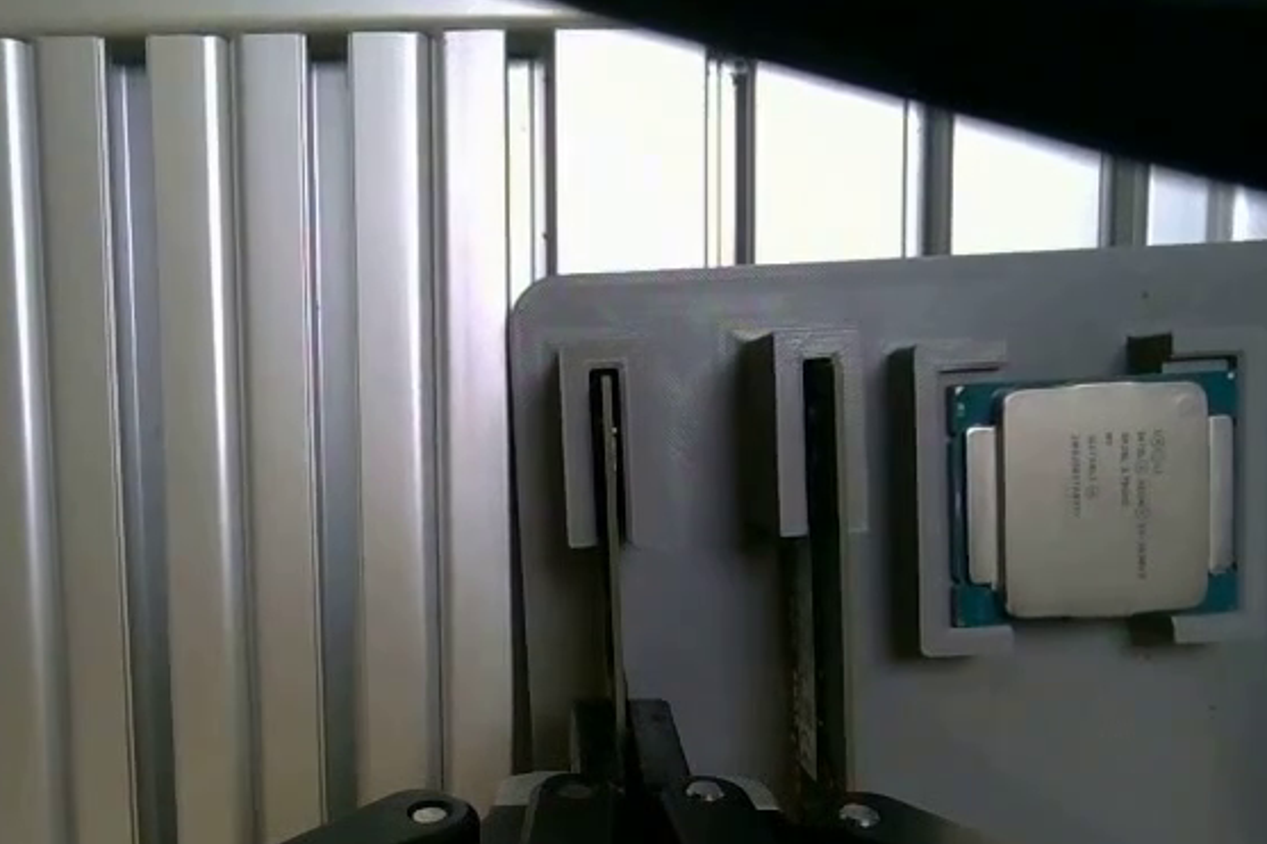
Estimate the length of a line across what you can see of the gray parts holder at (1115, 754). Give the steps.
Physical size ≈ 14.0 cm
Opposite edges: (522, 594), (1265, 594)
Size in the image = 1265 − 522 = 743 px
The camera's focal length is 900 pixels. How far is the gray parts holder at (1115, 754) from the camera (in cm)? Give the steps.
Distance = focal length × physical size / size in the image = 900 × 14.0 / 743 = 17.0 cm
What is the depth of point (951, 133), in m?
0.179
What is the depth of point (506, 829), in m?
0.110
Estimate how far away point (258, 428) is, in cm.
18.2
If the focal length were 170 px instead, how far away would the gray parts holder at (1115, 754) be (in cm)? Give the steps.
Distance = focal length × physical size / size in the image = 170 × 14.0 / 743 = 3.2 cm
